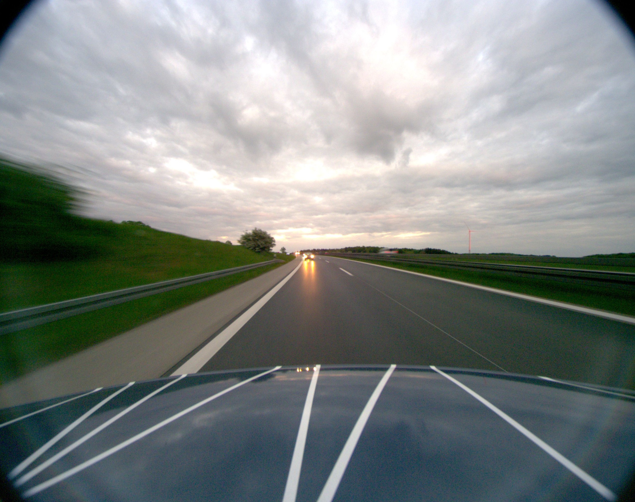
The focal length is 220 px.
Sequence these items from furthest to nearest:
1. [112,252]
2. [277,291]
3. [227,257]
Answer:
[227,257] > [112,252] > [277,291]

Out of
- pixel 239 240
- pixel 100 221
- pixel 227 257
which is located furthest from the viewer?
pixel 239 240

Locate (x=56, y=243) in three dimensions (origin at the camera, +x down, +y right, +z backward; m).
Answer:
(-0.36, -9.76, -8.31)

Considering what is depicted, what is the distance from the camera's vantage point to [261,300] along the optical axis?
785 cm

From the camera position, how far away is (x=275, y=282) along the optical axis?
12.4 m

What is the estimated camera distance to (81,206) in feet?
34.4

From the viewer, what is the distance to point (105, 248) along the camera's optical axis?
10347 millimetres

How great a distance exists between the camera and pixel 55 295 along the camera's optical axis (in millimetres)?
6650

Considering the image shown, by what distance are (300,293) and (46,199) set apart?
11.7 m

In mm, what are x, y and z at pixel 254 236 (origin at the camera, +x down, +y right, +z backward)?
(-2932, -11054, -38145)

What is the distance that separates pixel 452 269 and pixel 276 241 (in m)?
40.4

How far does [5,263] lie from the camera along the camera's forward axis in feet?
22.5

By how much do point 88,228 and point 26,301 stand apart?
712 centimetres

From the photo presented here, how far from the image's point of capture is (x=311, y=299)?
25.6 feet

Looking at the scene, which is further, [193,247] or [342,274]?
[193,247]

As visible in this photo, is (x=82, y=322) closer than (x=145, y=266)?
Yes

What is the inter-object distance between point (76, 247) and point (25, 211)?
5.86 ft

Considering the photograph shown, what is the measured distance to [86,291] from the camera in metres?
7.36

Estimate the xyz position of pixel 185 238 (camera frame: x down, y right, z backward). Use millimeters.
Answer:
(-1432, -12708, -21185)

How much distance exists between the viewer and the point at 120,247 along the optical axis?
12.4 metres

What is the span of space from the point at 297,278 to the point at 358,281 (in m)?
3.98

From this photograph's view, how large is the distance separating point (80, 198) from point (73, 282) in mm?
7093

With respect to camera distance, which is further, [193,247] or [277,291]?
[193,247]
